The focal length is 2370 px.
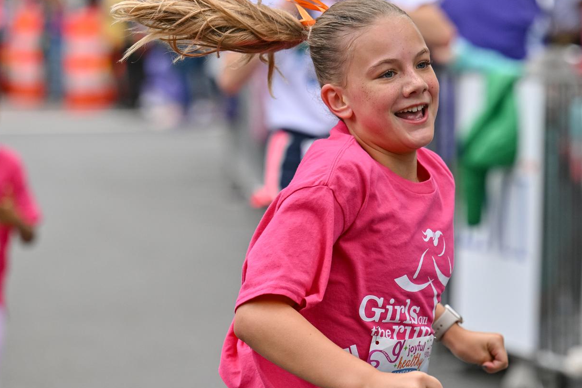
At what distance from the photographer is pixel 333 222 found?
15.2 ft

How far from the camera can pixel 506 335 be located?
12.0 metres

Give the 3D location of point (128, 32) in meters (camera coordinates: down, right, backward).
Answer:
(-0.39, -0.39, -5.76)

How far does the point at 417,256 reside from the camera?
4932 mm

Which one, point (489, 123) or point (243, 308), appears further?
point (489, 123)

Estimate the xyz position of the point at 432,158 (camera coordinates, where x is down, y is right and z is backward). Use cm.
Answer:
(-8, 33, -547)

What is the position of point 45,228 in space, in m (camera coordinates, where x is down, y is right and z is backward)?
(0.29, -2.05, -19.78)

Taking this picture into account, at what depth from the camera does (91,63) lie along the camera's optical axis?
114ft

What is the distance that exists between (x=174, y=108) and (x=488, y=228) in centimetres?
2039

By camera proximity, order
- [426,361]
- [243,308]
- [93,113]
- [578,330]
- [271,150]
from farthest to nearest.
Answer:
[93,113], [578,330], [271,150], [426,361], [243,308]

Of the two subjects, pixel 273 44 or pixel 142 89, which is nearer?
pixel 273 44

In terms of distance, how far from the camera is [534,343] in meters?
11.7

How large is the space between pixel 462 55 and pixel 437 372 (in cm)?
174

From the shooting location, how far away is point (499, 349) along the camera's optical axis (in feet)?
17.5

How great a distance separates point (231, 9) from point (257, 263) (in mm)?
756

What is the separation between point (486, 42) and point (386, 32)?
9.70 meters

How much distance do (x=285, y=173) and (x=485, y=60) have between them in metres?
3.86

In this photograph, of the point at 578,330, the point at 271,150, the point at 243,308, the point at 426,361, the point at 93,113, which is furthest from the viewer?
the point at 93,113

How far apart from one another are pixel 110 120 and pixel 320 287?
92.9 ft

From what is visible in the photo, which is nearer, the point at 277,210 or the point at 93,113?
the point at 277,210

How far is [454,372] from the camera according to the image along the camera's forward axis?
1255 cm

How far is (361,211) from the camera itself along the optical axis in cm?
479

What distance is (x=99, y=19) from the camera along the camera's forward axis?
34297 mm
